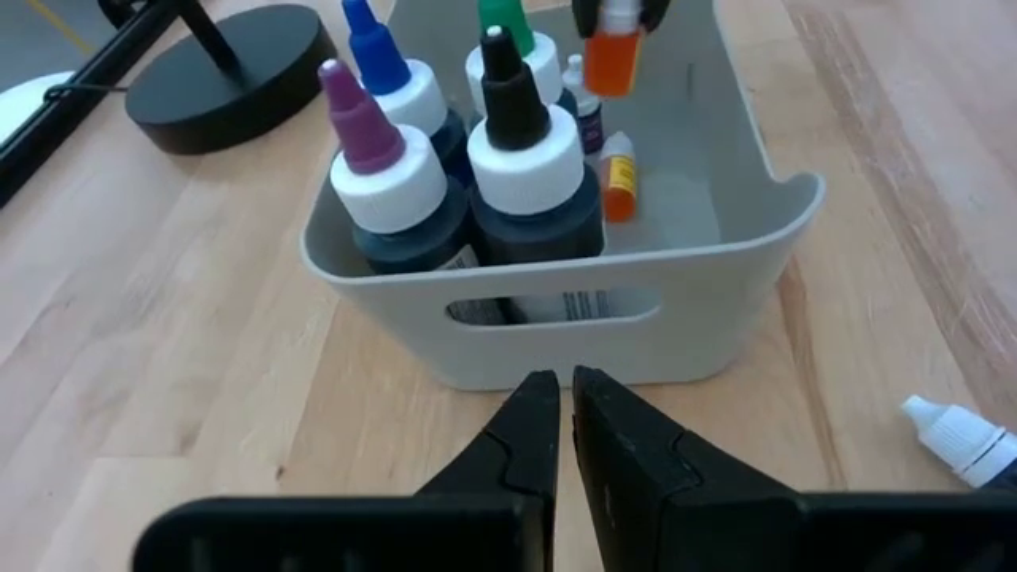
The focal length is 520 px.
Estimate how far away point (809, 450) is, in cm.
16.0
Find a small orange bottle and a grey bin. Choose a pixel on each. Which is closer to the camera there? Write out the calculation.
Small orange bottle: at (612, 46), depth ~ 16.6 cm
Grey bin: at (690, 264), depth ~ 12.3 cm
Comparison: 12.3 < 16.6
Answer: grey bin
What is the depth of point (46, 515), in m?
0.205
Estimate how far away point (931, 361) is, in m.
0.168
